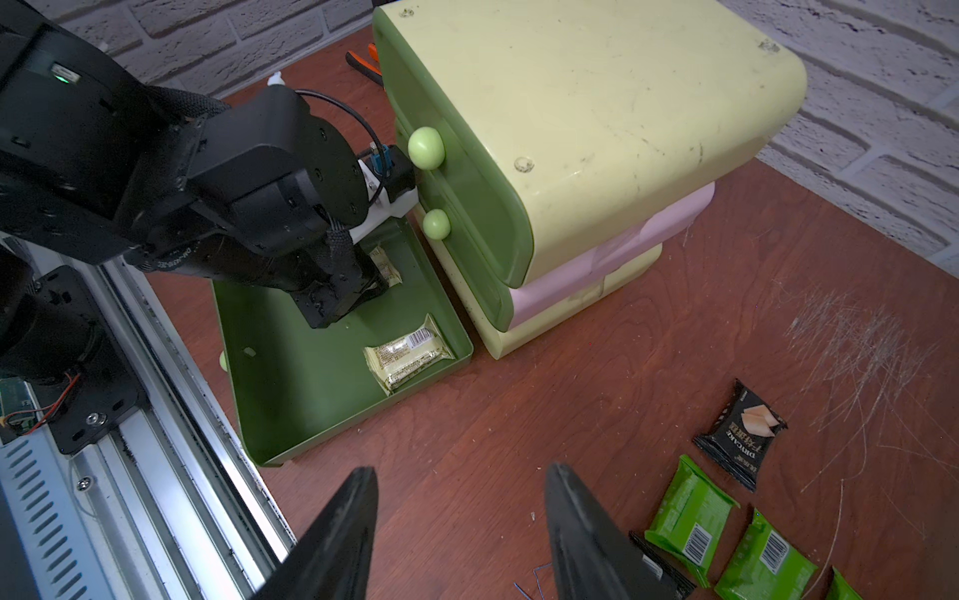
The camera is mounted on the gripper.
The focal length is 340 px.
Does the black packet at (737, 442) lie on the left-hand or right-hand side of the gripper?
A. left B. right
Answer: B
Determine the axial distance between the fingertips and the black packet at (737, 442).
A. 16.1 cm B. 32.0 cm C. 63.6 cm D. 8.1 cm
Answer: A
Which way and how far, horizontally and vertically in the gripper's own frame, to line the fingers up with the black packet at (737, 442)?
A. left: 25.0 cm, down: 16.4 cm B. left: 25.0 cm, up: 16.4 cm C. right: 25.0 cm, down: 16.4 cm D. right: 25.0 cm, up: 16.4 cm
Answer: C
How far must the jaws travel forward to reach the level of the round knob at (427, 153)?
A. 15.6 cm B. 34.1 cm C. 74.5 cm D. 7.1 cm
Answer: A
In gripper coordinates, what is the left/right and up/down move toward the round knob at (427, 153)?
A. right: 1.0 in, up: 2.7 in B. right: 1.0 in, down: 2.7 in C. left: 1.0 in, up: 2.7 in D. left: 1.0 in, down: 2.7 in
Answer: C
